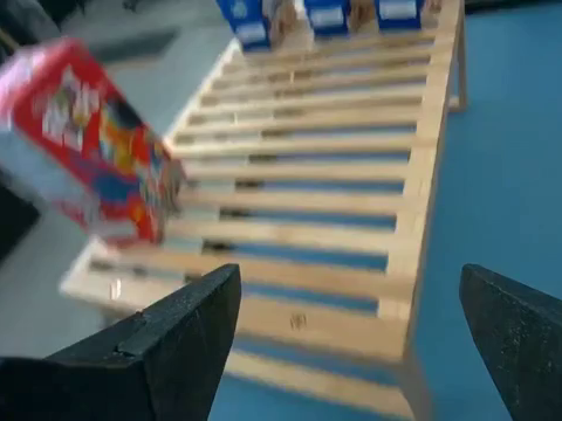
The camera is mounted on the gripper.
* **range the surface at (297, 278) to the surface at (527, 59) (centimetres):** 49.5
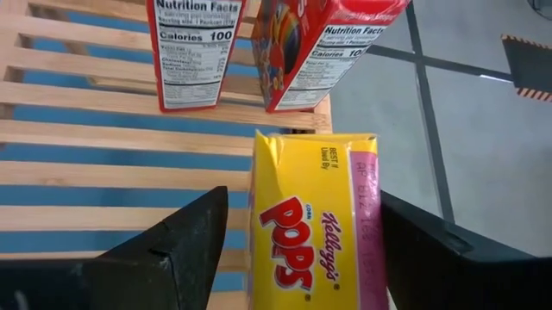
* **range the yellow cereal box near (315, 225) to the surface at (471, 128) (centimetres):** 208.1
